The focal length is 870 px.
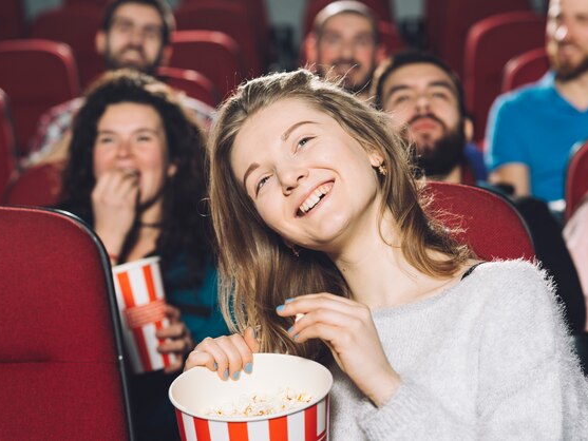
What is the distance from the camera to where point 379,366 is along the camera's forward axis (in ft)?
2.95

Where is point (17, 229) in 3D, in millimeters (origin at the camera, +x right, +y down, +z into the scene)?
(-337, 11, 1064)

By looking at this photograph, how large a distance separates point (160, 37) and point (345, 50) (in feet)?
2.19

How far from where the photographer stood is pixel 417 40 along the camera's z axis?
4572 millimetres

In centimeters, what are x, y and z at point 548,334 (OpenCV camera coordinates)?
(27, 12, 94)

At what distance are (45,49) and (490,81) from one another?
1787mm

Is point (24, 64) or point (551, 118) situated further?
point (24, 64)

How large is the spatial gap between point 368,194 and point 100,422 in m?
0.43

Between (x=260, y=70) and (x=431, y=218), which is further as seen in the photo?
(x=260, y=70)

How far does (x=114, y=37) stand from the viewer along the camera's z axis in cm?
313

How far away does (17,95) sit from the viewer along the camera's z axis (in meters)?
3.58

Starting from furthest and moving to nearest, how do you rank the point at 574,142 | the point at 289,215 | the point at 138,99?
the point at 574,142
the point at 138,99
the point at 289,215

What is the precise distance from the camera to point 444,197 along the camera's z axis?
1.23 meters

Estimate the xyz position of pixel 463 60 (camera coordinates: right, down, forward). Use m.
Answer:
(0.81, -0.76, 4.14)

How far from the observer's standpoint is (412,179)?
3.82ft

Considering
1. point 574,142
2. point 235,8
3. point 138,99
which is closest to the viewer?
point 138,99

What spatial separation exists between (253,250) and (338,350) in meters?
0.34

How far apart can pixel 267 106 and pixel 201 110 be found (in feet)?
4.55

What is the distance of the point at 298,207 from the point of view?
102 centimetres

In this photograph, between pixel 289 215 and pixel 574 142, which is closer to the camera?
pixel 289 215

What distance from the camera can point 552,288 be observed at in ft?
3.59

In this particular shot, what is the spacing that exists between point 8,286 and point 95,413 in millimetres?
187

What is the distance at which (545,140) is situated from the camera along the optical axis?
8.23 ft
